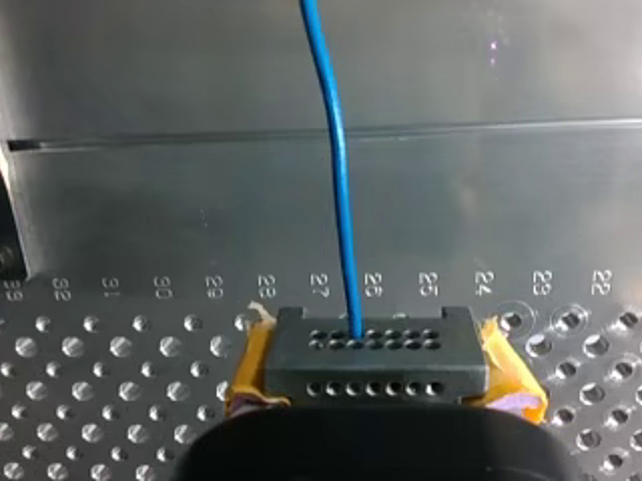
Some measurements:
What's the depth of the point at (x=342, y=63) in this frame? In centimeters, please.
19.9 centimeters
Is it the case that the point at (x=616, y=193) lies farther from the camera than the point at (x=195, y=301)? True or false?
false
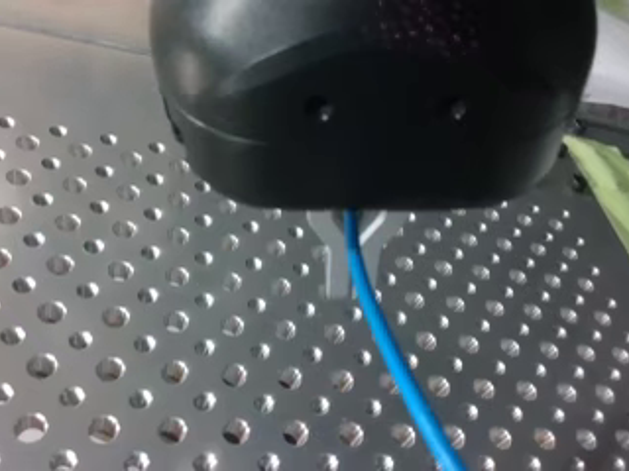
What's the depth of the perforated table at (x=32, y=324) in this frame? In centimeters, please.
19.2 centimeters
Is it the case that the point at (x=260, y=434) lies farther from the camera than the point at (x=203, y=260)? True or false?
false
